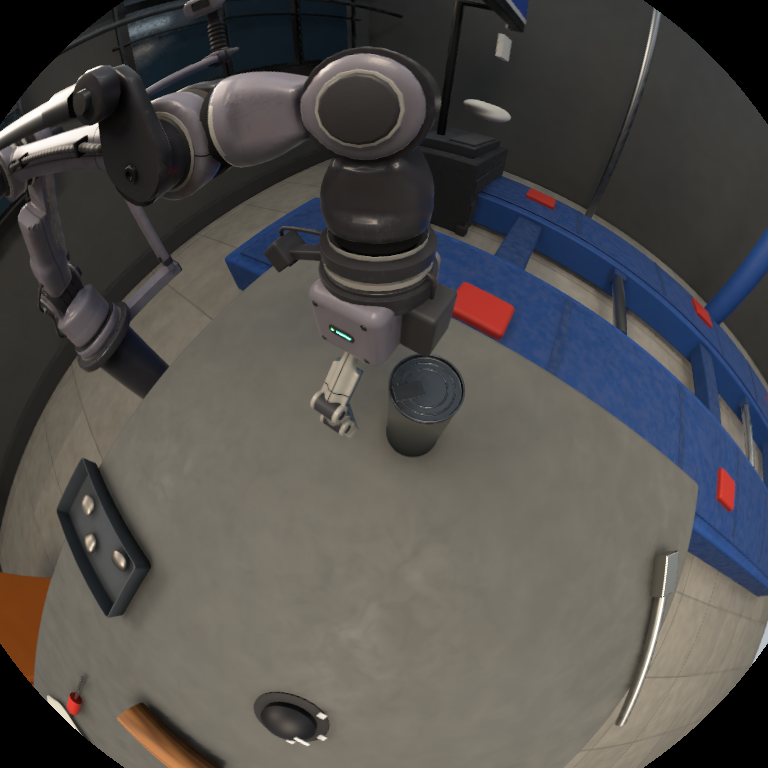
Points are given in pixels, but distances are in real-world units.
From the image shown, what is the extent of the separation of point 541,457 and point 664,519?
286 mm

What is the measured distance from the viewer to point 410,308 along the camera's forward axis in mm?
145

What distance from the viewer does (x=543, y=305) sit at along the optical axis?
113.7cm

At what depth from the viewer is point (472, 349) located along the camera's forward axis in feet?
1.24

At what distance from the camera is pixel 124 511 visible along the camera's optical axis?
25.2 centimetres

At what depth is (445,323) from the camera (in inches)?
6.51

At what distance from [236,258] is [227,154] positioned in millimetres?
1583

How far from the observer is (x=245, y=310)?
1.357 feet

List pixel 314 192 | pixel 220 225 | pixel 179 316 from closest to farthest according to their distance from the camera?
pixel 179 316 → pixel 220 225 → pixel 314 192

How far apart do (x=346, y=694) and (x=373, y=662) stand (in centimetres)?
6.2

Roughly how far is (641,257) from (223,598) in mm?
3123

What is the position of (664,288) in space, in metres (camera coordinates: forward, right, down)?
(1.358, 2.298, -0.783)

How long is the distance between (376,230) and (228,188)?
137.06 inches

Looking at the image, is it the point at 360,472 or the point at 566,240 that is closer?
the point at 360,472

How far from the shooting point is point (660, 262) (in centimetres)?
222.3

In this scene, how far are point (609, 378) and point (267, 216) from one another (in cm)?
283.2

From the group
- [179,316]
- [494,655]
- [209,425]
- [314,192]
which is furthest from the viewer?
[314,192]

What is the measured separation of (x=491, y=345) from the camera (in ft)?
1.26

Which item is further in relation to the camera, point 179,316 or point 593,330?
point 179,316

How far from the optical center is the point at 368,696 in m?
0.17

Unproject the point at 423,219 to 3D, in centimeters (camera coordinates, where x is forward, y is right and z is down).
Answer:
(10.8, 1.7, -7.3)

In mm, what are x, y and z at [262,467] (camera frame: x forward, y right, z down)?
(300, -144, 99)

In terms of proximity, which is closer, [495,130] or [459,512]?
[459,512]
